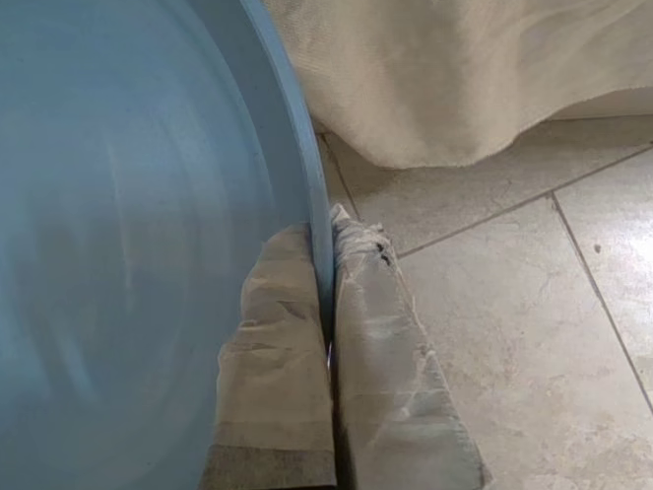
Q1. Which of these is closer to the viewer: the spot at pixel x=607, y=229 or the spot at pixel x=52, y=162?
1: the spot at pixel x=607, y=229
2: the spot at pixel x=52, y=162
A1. 2

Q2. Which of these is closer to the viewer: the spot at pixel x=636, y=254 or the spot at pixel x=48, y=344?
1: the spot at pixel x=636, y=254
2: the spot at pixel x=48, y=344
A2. 2

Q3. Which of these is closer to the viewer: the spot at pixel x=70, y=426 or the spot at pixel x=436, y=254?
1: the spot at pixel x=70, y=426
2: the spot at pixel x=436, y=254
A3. 1

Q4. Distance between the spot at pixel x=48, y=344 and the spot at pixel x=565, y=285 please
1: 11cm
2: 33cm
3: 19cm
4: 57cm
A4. 4

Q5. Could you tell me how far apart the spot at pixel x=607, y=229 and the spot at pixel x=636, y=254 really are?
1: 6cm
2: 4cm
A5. 2

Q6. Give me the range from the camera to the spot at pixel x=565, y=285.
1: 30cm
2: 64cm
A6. 2

